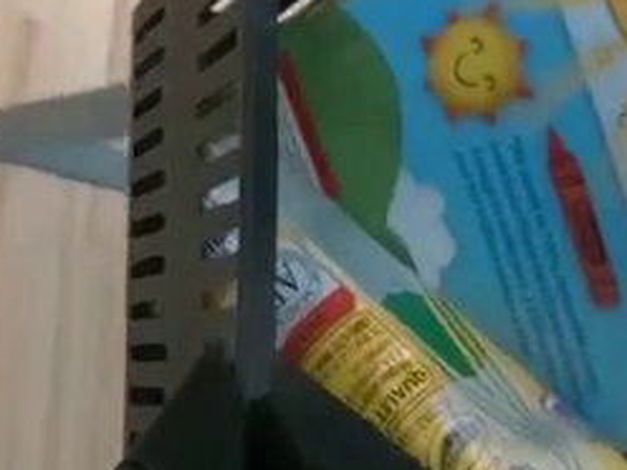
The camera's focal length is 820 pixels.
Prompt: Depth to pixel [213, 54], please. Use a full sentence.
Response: Measured from the camera, pixel [213, 54] is 118 mm away.

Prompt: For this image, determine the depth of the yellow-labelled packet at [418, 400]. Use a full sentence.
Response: Measured from the camera, the yellow-labelled packet at [418, 400] is 121 mm away.

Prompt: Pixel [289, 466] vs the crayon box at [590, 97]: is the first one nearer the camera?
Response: yes

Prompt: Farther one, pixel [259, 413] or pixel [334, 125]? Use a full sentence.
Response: Between pixel [259, 413] and pixel [334, 125], the object deeper in the scene is pixel [334, 125].

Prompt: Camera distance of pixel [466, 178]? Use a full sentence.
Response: The distance between the lens and pixel [466, 178] is 129 mm.

